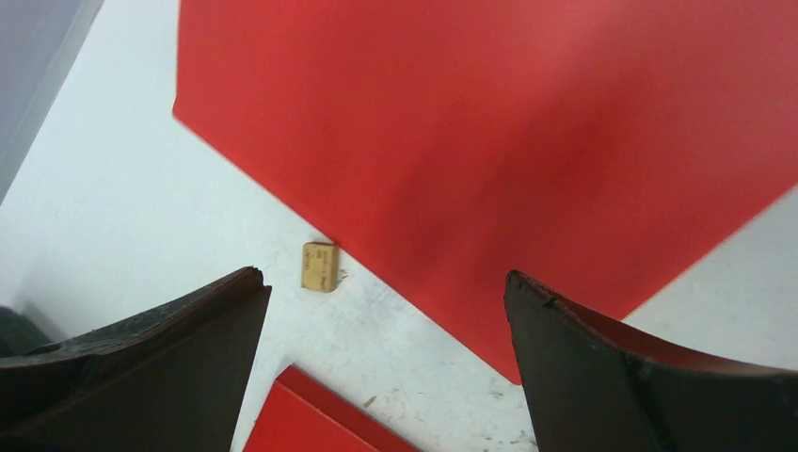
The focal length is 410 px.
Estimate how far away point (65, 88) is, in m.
0.325
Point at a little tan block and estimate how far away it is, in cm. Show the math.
Pixel: (320, 266)
Endpoints: (318, 291), (321, 243)
Size in the image = sqrt((321 - 318)**2 + (291 - 243)**2) = 48 px
Actual size ~ 3.2 cm
Distance from the camera = focal length * actual size / size in the image = 410 * 3.2 / 48 = 27.3 cm
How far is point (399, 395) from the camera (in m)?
0.281
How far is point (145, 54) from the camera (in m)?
0.303
